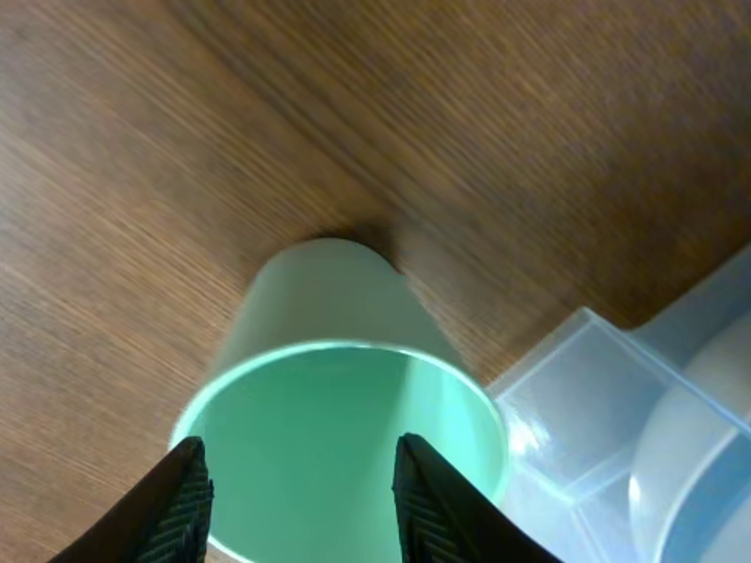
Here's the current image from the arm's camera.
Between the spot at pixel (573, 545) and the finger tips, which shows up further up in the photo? the finger tips
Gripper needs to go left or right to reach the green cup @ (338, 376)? right
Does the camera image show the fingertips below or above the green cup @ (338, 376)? below
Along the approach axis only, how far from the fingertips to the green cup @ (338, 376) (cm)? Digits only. 8
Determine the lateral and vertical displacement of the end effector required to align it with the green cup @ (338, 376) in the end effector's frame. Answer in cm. 1 to the right; 4 down
